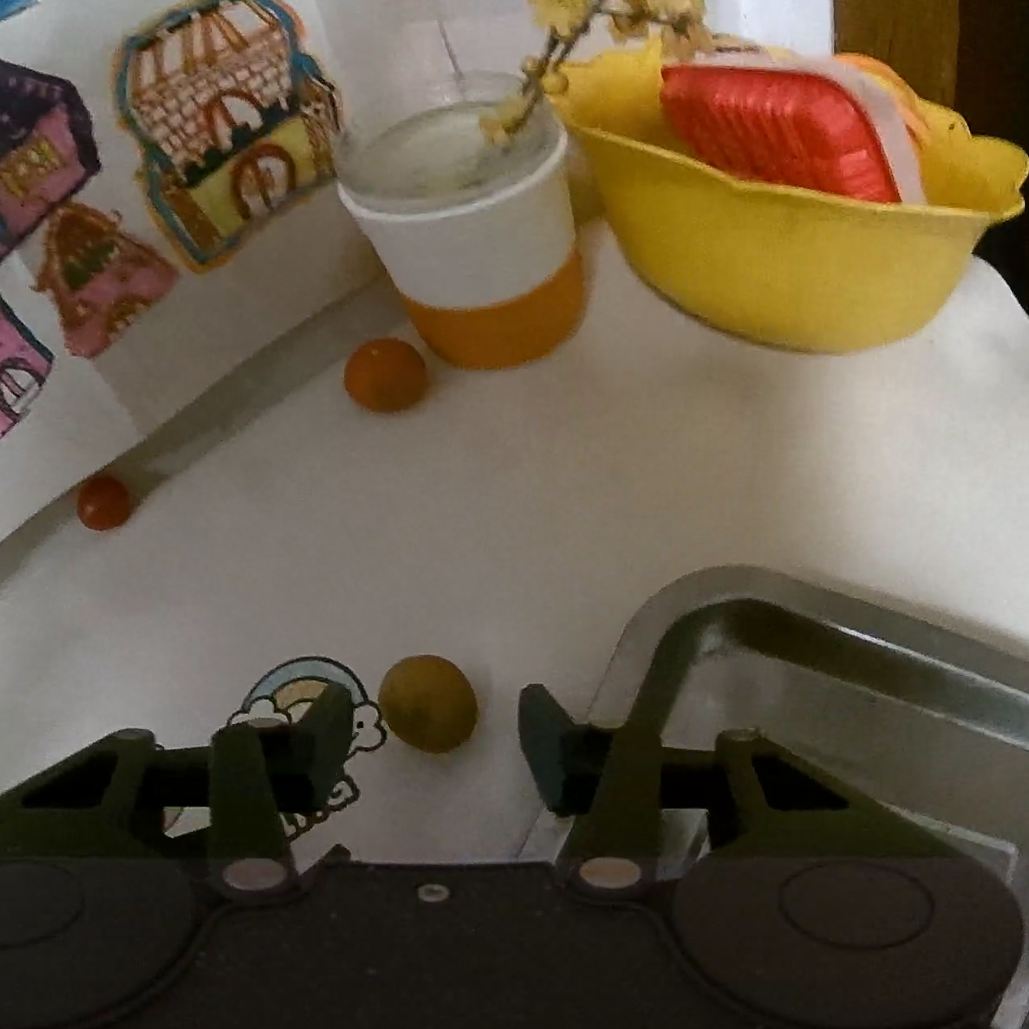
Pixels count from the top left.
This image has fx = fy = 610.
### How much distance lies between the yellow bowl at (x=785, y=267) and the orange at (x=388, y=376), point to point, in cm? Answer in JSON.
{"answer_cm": 15.7}

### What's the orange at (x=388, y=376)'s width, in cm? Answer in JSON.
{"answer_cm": 3.4}

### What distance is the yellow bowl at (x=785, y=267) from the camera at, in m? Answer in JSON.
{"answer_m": 0.171}

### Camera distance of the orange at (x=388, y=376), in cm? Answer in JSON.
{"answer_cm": 23.2}

